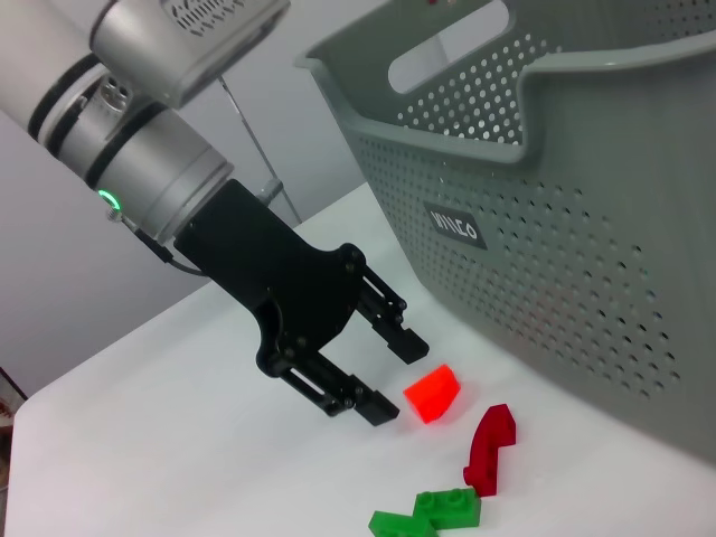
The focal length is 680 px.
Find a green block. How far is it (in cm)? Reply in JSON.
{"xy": [451, 509], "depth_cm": 33.4}
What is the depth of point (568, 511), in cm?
31.5
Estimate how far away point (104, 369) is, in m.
0.675
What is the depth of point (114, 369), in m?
0.665
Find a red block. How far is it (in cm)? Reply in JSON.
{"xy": [431, 396], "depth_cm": 39.5}
